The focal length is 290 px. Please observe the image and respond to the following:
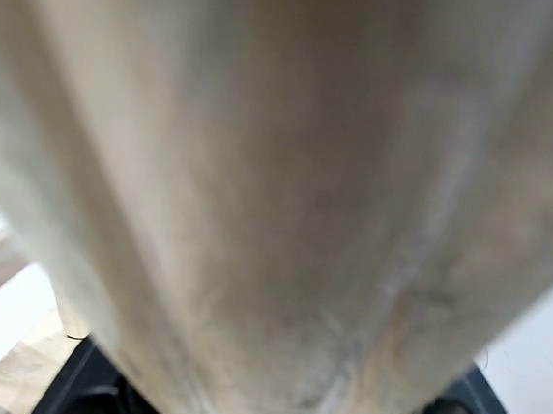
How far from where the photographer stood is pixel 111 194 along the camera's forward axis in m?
0.060

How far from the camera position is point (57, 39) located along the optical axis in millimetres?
67

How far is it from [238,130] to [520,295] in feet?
0.230

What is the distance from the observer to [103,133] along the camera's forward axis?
63 millimetres

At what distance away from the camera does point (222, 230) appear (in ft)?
0.184

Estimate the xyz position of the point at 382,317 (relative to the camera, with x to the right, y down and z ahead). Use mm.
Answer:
(30, 31, 79)

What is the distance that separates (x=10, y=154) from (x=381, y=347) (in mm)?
110

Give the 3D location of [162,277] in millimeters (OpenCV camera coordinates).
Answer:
(-20, 12, 50)

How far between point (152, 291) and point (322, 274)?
0.044m

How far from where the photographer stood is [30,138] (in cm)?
7.3

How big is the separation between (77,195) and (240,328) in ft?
0.160

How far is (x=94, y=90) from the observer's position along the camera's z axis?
6.4cm

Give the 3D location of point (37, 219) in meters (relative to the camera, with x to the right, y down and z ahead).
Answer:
(-0.060, 0.003, 0.075)

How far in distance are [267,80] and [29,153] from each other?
0.061 metres

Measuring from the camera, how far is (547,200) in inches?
2.47

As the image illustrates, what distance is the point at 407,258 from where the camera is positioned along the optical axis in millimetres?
54

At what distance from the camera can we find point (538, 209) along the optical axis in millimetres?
62

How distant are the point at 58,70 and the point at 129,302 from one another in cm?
5.4
